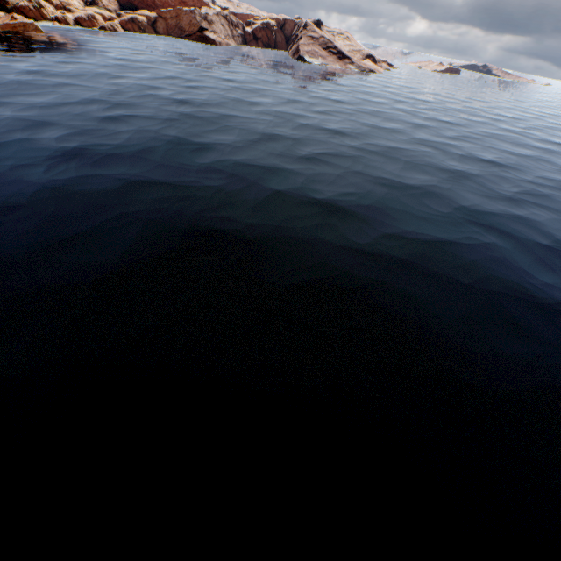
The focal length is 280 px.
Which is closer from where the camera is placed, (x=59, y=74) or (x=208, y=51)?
(x=59, y=74)

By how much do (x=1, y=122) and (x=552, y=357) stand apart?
133 ft

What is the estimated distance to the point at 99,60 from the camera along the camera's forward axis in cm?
4728

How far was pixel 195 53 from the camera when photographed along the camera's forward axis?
70.8 meters

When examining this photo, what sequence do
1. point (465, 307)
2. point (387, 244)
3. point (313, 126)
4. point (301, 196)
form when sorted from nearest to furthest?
1. point (465, 307)
2. point (387, 244)
3. point (301, 196)
4. point (313, 126)

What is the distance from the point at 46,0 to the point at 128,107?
8137cm

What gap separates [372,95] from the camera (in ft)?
198

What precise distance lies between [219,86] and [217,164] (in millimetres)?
31625

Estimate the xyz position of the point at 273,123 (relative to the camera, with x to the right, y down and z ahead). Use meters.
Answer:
(-0.91, -19.12, 34.09)

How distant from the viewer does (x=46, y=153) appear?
798 inches

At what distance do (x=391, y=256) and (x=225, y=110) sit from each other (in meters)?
30.7

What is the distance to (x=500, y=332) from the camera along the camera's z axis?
1338cm

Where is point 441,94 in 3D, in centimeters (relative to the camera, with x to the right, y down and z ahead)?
(4433, -5134, 7731)

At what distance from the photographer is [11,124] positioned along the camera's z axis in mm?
23188

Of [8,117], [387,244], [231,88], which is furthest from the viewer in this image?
[231,88]

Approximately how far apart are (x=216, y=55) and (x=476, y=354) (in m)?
89.9

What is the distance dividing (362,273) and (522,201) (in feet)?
74.2

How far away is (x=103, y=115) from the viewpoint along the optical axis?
2794cm

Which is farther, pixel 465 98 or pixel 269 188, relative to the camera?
pixel 465 98

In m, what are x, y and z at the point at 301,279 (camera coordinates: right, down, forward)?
(1.04, -0.07, 14.20)

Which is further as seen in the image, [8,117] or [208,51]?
[208,51]

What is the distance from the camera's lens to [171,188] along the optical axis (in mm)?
19156

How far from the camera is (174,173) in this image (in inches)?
822
